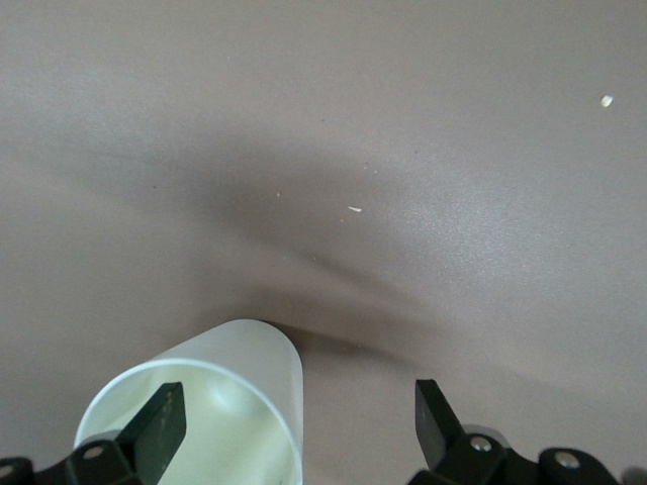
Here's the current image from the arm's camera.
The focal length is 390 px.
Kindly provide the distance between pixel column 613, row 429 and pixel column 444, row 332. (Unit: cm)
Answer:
The estimated distance from pixel column 444, row 332 to pixel column 613, row 429 is 10 centimeters.
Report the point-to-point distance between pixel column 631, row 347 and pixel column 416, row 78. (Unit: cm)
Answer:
The straight-line distance between pixel column 631, row 347 and pixel column 416, row 78 is 17 centimeters.
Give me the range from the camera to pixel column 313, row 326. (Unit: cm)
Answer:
From the lens, pixel column 313, row 326 is about 20 centimeters away.
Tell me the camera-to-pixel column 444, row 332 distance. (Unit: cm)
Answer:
Pixel column 444, row 332 appears at a camera distance of 20 centimeters.
